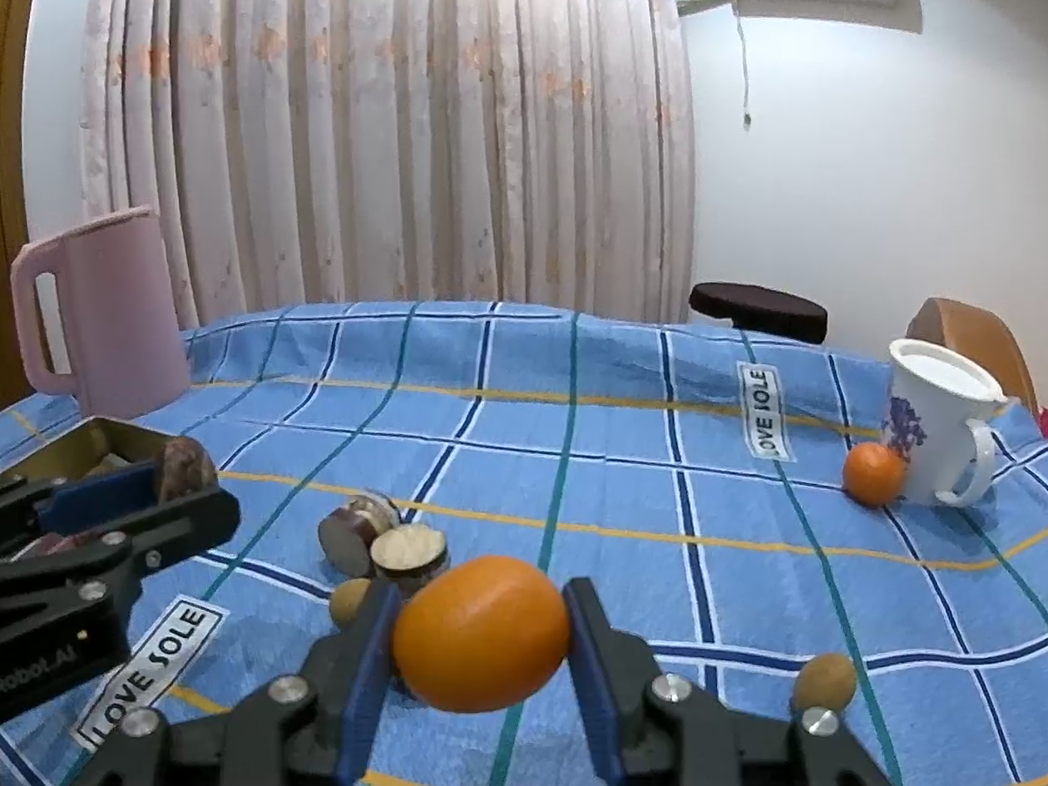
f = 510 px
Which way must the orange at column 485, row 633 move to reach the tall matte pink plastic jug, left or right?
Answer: Left
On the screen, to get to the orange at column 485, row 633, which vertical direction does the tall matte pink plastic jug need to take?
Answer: Down
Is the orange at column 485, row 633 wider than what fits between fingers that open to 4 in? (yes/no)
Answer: No
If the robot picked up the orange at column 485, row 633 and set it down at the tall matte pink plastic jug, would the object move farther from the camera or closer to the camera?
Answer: Farther
